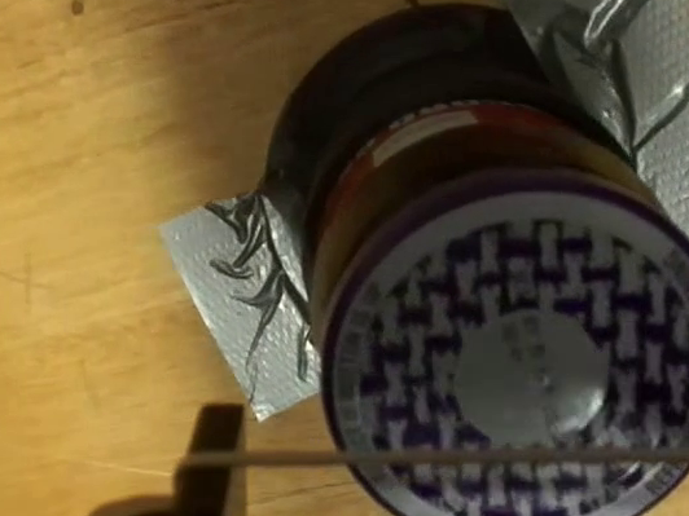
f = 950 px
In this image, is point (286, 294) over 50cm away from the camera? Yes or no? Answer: No
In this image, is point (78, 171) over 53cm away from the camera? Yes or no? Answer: No
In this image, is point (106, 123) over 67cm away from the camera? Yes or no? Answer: No
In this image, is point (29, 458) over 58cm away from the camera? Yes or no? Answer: No
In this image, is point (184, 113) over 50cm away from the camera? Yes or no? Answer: No
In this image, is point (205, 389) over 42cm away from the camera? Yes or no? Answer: No
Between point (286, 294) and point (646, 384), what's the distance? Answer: approx 14.8cm
